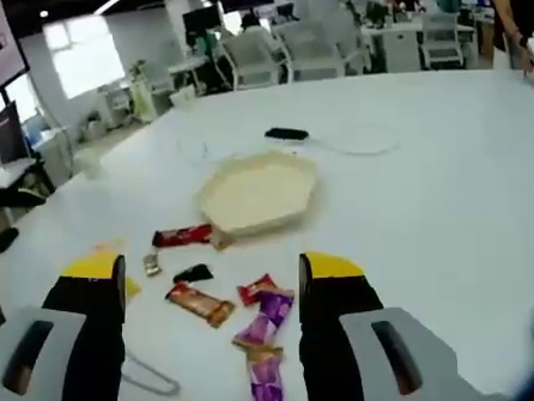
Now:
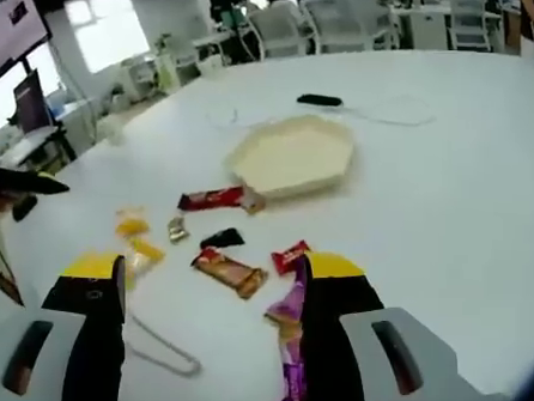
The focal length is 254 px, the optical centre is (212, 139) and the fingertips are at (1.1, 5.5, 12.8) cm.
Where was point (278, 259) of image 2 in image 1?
[243, 292]
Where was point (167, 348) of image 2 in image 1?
[149, 371]
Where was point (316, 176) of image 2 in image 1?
[278, 213]
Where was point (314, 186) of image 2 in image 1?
[277, 222]
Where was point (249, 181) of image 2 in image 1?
[215, 220]
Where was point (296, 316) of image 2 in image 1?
[262, 341]
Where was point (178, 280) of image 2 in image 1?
[155, 312]
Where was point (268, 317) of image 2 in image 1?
[236, 344]
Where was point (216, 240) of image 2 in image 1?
[187, 275]
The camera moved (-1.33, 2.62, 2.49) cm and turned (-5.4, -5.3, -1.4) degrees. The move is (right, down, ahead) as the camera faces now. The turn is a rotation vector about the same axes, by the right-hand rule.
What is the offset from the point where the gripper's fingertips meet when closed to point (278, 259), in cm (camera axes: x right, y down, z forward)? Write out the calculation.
In image 1: (243, 292)
Lens distortion: too large to triangulate
Estimated depth ~ 23.8 cm
Right of the camera ~ 6.8 cm
Down from the camera ~ 12.5 cm
From the fingertips = (right, down, depth) - fingertips = (6.8, 12.5, 23.8) - (1.1, 5.5, 12.8) = (5.7, 7.0, 11.0) cm
Would closing now pinch that exact spot? no
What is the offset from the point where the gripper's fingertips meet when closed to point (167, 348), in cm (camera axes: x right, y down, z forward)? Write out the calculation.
In image 1: (149, 371)
Lens distortion: too large to triangulate
Estimated depth ~ 18.3 cm
Right of the camera ~ -4.4 cm
Down from the camera ~ 20.5 cm
From the fingertips = (right, down, depth) - fingertips = (-4.4, 20.5, 18.3) - (1.1, 5.5, 12.8) = (-5.5, 15.0, 5.5) cm
Would closing now pinch that exact spot? no
